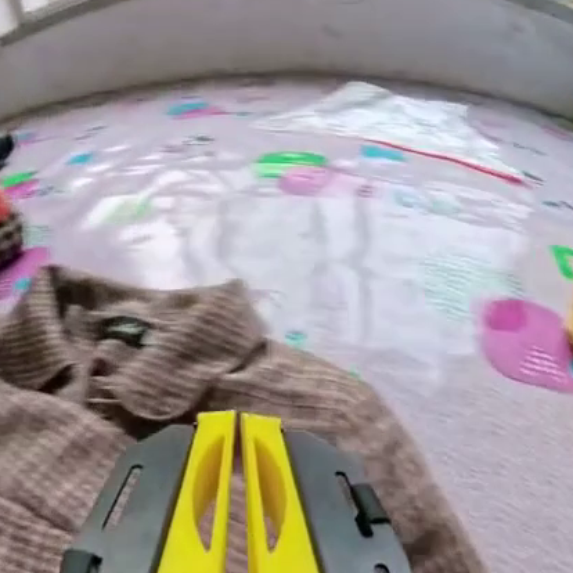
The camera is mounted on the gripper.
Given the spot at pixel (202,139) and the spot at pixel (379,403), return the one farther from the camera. spot at pixel (202,139)
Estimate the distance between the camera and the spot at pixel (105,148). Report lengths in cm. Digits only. 91.9
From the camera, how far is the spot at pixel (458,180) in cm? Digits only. 70.2
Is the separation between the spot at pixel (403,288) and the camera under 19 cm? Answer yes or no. No
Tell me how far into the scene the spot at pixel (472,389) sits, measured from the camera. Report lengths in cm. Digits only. 33.9
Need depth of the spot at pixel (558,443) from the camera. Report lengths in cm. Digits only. 29.4
